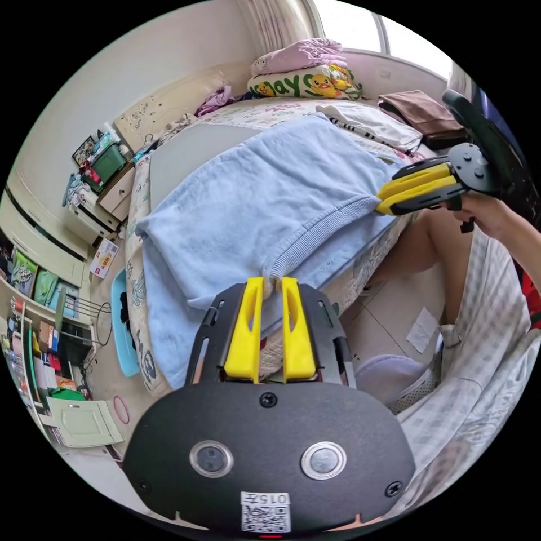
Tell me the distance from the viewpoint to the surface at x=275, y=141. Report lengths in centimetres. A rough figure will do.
Roughly 27cm from the viewpoint.
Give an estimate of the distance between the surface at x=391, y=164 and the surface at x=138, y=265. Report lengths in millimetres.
It's about 645mm.
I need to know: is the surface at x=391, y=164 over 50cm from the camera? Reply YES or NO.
NO.
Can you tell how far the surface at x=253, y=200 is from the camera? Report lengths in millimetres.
Looks like 236mm.
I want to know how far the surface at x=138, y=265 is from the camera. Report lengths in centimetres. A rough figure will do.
Estimated at 30cm.
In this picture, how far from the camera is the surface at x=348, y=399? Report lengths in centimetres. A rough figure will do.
Roughly 4cm from the viewpoint.
